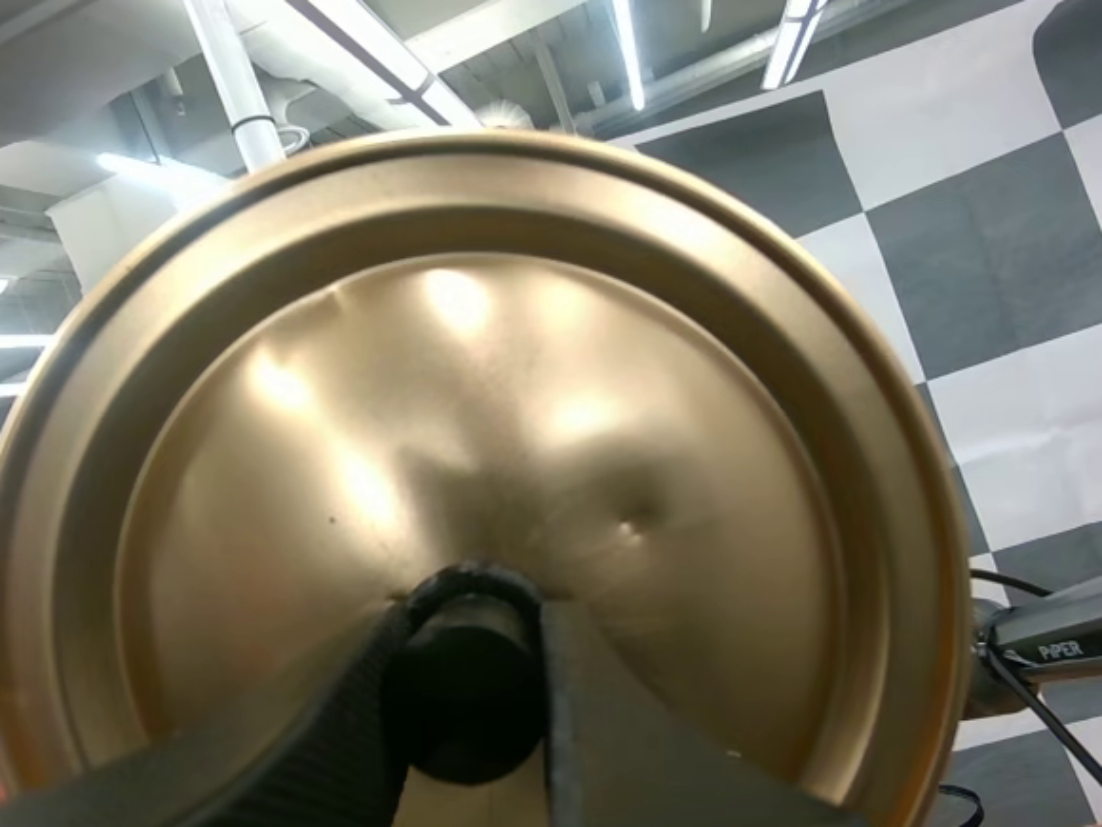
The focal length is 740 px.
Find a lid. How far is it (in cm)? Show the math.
Location: (529, 352)
Opposite edges: (4, 439), (956, 515)
Span in pixels = sqrt((956 - 4)^2 + (515 - 439)^2) = 955 px
Real span: about 18.2 cm
Distance from the camera = focal length * real span / span in pixels = 740 * 18.2 / 955 = 14.1 cm
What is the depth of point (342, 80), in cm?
362.0
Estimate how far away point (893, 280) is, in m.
0.631
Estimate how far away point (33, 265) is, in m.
4.246
